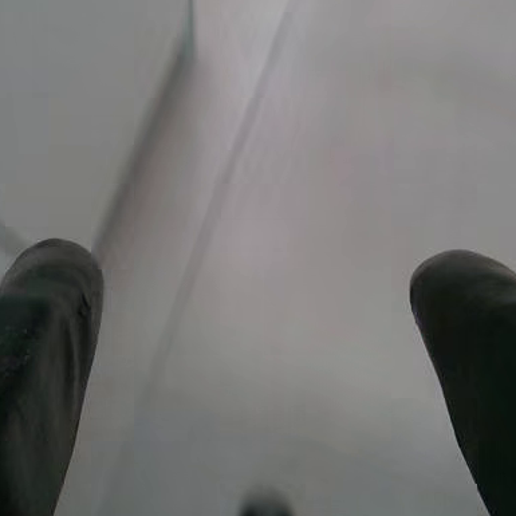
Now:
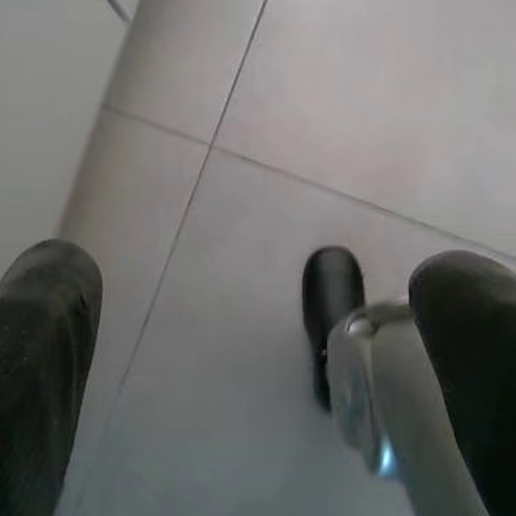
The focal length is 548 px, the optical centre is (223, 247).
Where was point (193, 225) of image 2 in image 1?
[122, 483]
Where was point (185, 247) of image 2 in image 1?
[114, 507]
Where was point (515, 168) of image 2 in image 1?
[418, 414]
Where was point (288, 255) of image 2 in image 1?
[217, 511]
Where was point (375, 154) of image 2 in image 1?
[293, 406]
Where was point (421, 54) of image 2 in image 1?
[324, 315]
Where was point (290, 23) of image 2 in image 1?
[211, 291]
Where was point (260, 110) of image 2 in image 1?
[187, 367]
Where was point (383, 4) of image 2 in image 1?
[289, 275]
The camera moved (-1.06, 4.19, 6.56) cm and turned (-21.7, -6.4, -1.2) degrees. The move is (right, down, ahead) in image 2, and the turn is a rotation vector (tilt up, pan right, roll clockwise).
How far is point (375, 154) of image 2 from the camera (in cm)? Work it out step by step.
Match in image 1: (293, 406)
Lens distortion: small
Corrected for the turn = (293, 406) rotated by (21.7, 6.4, 1.2) degrees = (352, 197)
Disparity in y = 197 - 154 = 43 px
Pixels from centre = 197 - 247 = -50 px
Depth = (focal length × move down - pixels from centre × move ahead) / disparity = (548 × 4.19 - (-50) × 6.56) / 43 = (2296.12 - (-328)) / 43 = 2624.12 / 43 = 61.0 cm
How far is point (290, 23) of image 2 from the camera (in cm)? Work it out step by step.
Match in image 1: (211, 291)
Lens distortion: small
Corrected for the turn = (211, 291) rotated by (21.7, 6.4, 1.2) degrees = (275, 78)
Disparity in y = 78 - 23 = 55 px
Pixels from centre = 78 - 247 = -169 px
Depth = (focal length × move down - pixels from centre × move ahead) / disparity = (548 × 4.19 - (-169) × 6.56) / 55 = (2296.12 - (-1108.64)) / 55 = 3404.76 / 55 = 61.9 cm
